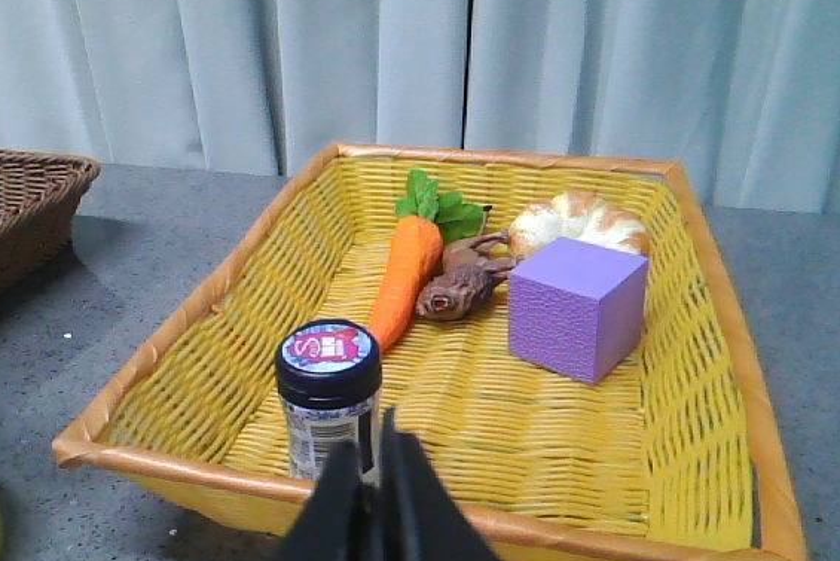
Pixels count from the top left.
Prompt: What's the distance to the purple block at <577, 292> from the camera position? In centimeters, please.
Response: 40.9 centimeters

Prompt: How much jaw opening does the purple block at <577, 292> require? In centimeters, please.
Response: 8.2 centimeters

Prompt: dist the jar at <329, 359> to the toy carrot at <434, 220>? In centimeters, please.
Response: 27.2 centimeters

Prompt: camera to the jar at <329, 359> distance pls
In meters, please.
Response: 0.318 meters

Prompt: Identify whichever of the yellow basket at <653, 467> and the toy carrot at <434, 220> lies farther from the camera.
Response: The toy carrot

